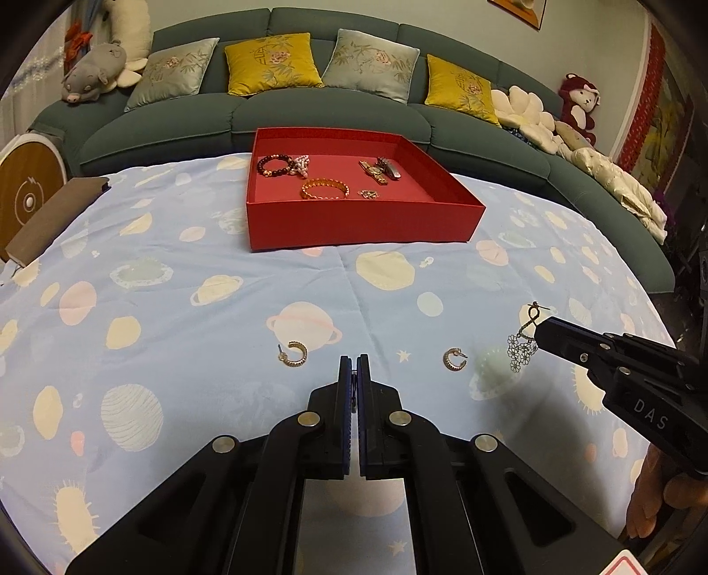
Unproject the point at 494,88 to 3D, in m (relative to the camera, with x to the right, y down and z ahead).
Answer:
(0.852, -1.284, 1.153)

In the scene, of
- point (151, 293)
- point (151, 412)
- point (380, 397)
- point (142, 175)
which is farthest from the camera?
point (142, 175)

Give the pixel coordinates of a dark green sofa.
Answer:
(199, 128)

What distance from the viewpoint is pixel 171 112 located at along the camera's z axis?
25.63 inches

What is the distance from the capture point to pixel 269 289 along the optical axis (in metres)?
0.208

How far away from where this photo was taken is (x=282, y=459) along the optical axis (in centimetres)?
6.0

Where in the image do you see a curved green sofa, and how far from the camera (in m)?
(336, 115), 0.771 m

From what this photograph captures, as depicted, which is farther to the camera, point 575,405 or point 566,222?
point 566,222

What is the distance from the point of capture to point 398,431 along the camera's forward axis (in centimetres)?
7.4

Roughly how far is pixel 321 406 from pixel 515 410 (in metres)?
0.161

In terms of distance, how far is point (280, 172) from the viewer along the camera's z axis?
33.1 centimetres

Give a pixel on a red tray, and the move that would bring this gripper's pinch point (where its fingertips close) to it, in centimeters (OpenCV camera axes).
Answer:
(363, 226), offset (0.7, -9.9, 11.2)

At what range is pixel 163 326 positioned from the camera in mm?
167

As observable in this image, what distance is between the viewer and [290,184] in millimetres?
321

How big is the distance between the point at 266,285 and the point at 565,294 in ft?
1.129

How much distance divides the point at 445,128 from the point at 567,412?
103.5 centimetres

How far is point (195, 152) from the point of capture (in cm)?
73.0

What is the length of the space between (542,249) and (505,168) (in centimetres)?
85.3

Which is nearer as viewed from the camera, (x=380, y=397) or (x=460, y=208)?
(x=380, y=397)

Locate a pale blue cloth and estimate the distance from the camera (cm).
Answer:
(177, 310), 17.8 cm

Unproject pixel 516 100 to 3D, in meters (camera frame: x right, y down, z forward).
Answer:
(0.965, -1.183, 1.116)
